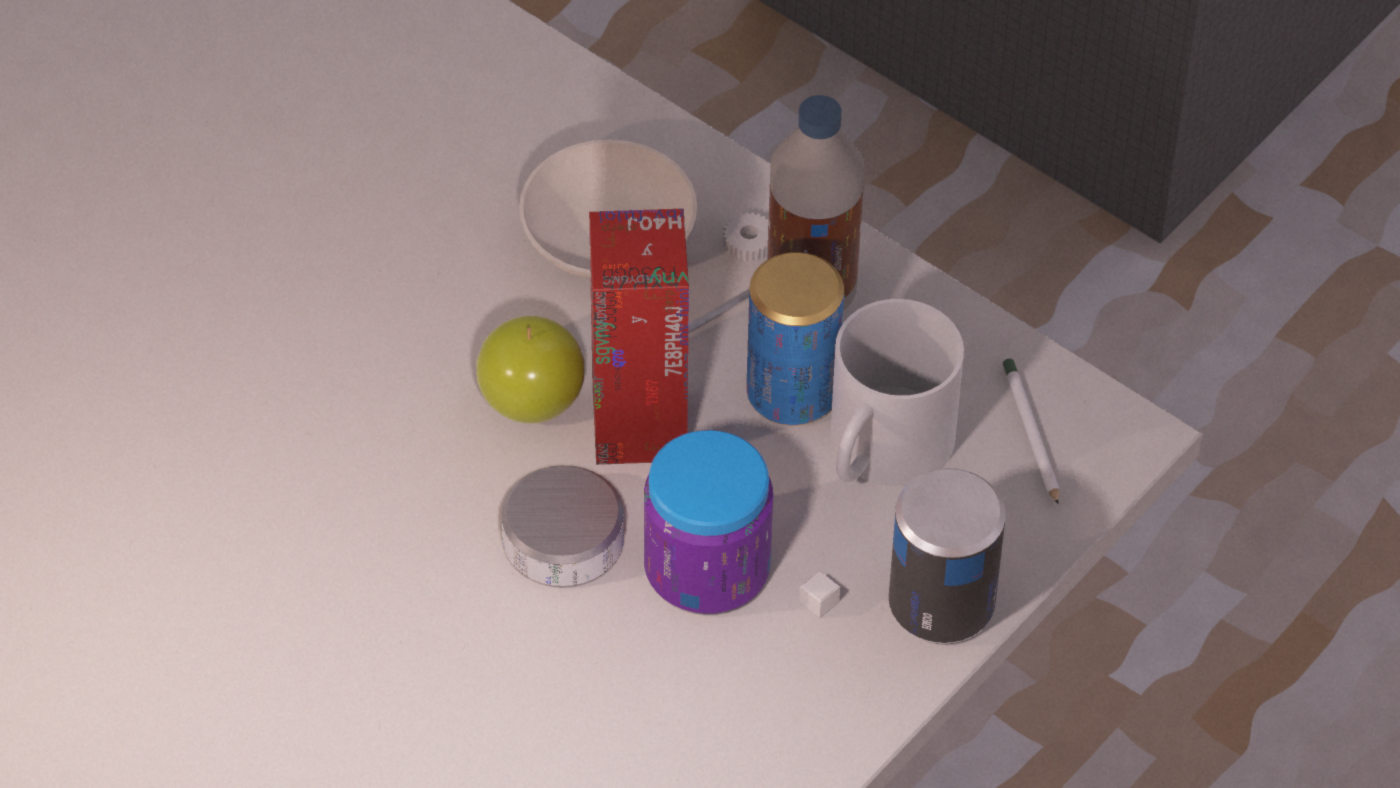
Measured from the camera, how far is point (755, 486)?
2712mm

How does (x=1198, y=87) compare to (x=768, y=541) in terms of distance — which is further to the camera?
(x=1198, y=87)

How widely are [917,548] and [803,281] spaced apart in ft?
0.750

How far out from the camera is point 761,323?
2.798 m

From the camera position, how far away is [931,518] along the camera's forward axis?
2691mm

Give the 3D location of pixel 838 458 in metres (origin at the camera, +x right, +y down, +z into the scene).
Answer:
(0.096, 0.045, 2.781)

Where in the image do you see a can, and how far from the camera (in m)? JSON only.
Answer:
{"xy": [793, 337], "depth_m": 2.793}

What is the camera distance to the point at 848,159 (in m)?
2.831

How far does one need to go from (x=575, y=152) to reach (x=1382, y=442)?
1.151 metres

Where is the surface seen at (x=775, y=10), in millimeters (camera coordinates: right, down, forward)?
(78, -398, 4176)

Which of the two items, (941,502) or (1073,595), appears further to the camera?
(1073,595)

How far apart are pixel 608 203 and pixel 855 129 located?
111.2cm

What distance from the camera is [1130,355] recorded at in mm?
3903

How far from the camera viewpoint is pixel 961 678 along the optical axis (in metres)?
2.744

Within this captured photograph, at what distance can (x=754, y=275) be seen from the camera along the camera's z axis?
280.7cm

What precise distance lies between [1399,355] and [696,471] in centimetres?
137.2

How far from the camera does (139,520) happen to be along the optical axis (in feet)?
9.252

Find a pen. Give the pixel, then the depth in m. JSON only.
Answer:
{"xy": [1031, 429], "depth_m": 2.866}

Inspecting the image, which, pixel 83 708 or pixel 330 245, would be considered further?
pixel 330 245
